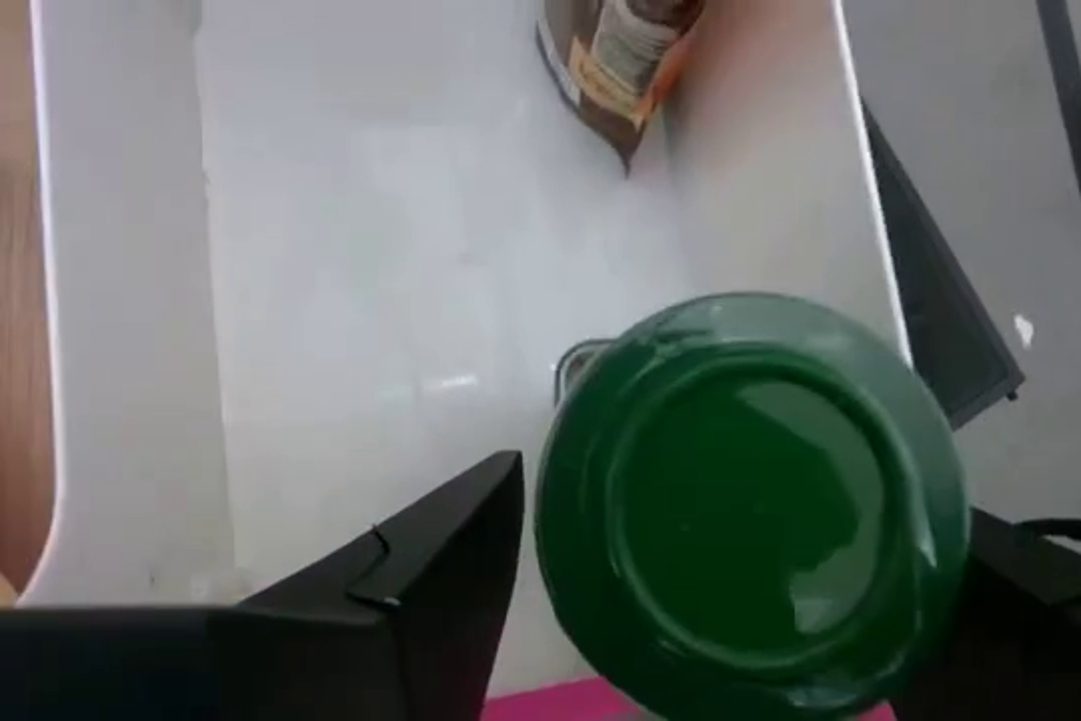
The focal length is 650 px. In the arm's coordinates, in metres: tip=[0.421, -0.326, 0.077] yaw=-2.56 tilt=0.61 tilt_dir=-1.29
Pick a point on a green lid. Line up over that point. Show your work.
Green lid: at (751, 523)
Going straight down, the gripper lands at: (668, 474)
Gap right in the picture ≈ -0.006 m (measured in the arm's xy plane; from this camera angle, the point appears right of the landing spot)
Gap up in the picture ≈ -0.007 m
Picture right, in the arm's axes = (cos(yaw), sin(yaw)) = (cos(-2.56), sin(-2.56)) = (-0.836, -0.549)
Picture up, in the arm's axes = (-sin(yaw), cos(yaw)) = (0.549, -0.836)
Move = gap right * picture right + gap up * picture up = -0.006 * (-0.836, -0.549) + (-0.007) * (0.549, -0.836) = (0.001, 0.009) m
Goal = tip + move = (0.421, -0.326) + (0.001, 0.009) = (0.422, -0.317) m
Length of the move = sqrt(0.001^2 + 0.009^2) = 0.009 m
Lined up already (within 0.02 m)? 0.009 < 0.02, so yes
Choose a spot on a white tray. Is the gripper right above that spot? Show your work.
White tray: at (323, 301)
Going straight down, the gripper lands at: (668, 474)
Gap right in the picture ≈ -0.071 m
Gap up in the picture ≈ 0.044 m
Picture right, in the arm's axes = (cos(yaw), sin(yaw)) = (cos(-2.56), sin(-2.56)) = (-0.836, -0.549)
Picture up, in the arm's axes = (-sin(yaw), cos(yaw)) = (0.549, -0.836)
Move = gap right * picture right + gap up * picture up = -0.071 * (-0.836, -0.549) + 0.044 * (0.549, -0.836) = (0.084, 0.002) m
Goal = tip + move = (0.421, -0.326) + (0.084, 0.002) = (0.505, -0.324) m
Length of the move = sqrt(0.084^2 + 0.002^2) = 0.084 m
Lined up (within 0.02 m)? 0.084 >= 0.02, so no
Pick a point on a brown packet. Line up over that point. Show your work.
Brown packet: at (613, 59)
Going straight down, the gripper lands at: (668, 474)
Gap right in the picture ≈ -0.007 m
Gap up in the picture ≈ 0.088 m
Picture right, in the arm's axes = (cos(yaw), sin(yaw)) = (cos(-2.56), sin(-2.56)) = (-0.836, -0.549)
Picture up, in the arm's axes = (-sin(yaw), cos(yaw)) = (0.549, -0.836)
Move = gap right * picture right + gap up * picture up = -0.007 * (-0.836, -0.549) + 0.088 * (0.549, -0.836) = (0.054, -0.070) m
Goal = tip + move = (0.421, -0.326) + (0.054, -0.070) = (0.475, -0.396) m
Length of the move = sqrt(0.054^2 + (-0.070)^2) = 0.088 m
Lined up already (within 0.02 m)? 0.088 >= 0.02, so no
